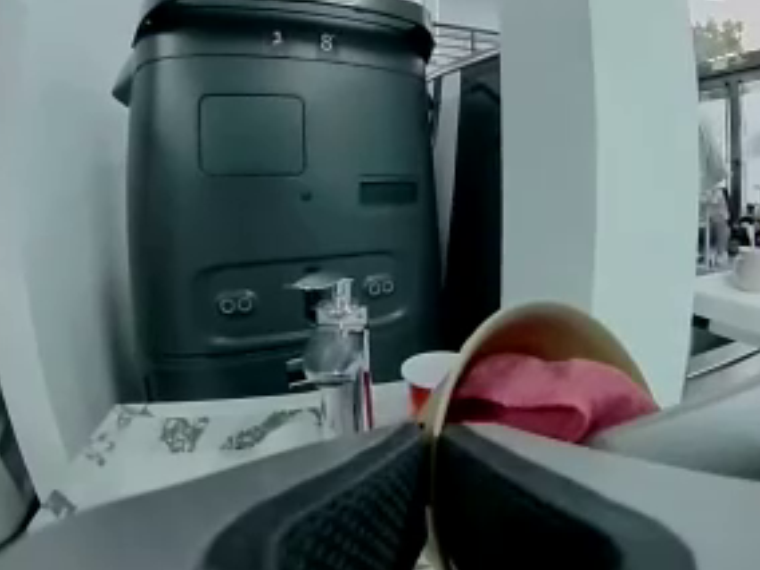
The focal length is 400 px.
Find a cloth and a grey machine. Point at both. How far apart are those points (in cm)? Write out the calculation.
Cloth: at (563, 402), depth ≈ 10.9 cm
Grey machine: at (276, 103), depth ≈ 58.1 cm
Gap in the image plane ≈ 35.6 cm
Depth gap = 58.1 − 10.9 = 47.2 cm
Total distance = √(gap in the image plane² + depth gap²) = √(35.6² + 47.2²) = 59.1 cm
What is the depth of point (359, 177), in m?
0.657
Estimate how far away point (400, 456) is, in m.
0.090
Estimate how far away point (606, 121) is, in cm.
46.8
